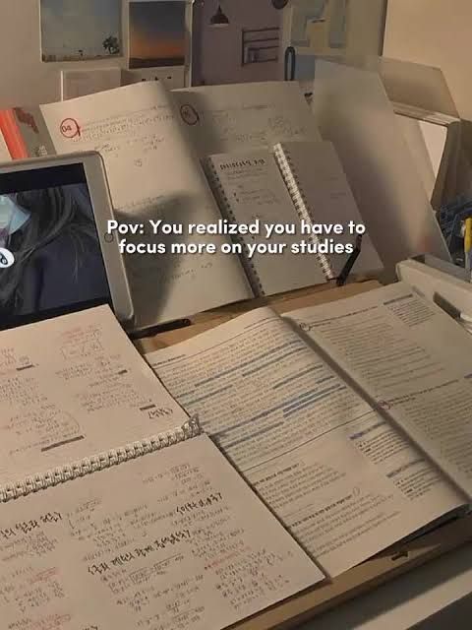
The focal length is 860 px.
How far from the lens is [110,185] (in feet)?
3.63

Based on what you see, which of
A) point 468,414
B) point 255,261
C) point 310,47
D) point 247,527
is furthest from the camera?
point 310,47

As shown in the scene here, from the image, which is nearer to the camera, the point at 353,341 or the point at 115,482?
the point at 115,482

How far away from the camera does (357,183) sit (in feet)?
4.42

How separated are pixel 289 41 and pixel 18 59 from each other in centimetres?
51

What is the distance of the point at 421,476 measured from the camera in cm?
81

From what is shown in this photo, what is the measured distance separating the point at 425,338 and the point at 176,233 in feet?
1.11

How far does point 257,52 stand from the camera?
1.45m

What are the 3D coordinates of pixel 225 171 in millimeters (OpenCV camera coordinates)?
(-14, -195, 1173)

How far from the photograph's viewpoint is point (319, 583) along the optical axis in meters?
0.71

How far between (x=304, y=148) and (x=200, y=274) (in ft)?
0.93

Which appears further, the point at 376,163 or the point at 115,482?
the point at 376,163

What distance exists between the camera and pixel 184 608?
2.16 feet

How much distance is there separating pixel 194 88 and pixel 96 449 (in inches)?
25.4

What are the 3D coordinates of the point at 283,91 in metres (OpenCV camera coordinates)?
(0.07, -0.34, 1.31)

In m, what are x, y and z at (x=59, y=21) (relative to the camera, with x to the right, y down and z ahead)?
(-0.25, -0.41, 1.20)

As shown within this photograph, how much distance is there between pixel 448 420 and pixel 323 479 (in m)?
0.18

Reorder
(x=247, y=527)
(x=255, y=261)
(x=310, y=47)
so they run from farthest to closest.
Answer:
(x=310, y=47) > (x=255, y=261) > (x=247, y=527)

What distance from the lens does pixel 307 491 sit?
789 mm

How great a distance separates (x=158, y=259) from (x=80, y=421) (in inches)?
12.7

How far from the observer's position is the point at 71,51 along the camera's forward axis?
4.03 ft

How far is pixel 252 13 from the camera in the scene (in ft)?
4.63
